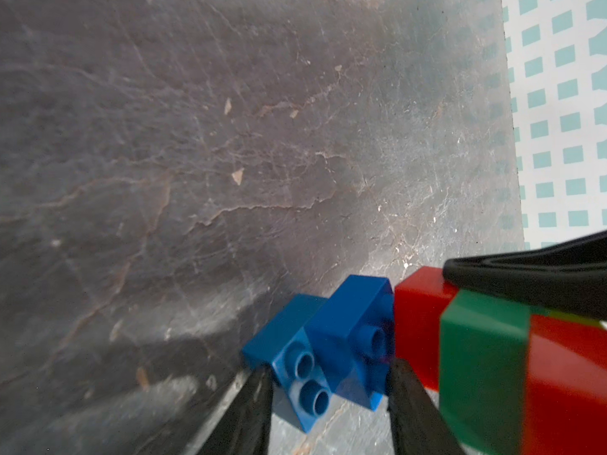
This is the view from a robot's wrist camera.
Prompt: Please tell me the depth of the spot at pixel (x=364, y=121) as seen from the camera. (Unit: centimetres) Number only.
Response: 17

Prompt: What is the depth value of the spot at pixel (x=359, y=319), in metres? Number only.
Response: 0.10

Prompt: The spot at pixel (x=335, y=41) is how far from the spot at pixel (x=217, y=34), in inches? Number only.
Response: 3

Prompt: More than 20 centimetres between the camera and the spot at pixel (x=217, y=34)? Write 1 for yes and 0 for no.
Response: 0

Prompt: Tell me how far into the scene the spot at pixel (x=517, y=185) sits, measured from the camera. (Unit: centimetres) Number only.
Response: 54

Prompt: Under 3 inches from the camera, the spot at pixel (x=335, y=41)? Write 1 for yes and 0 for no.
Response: 0

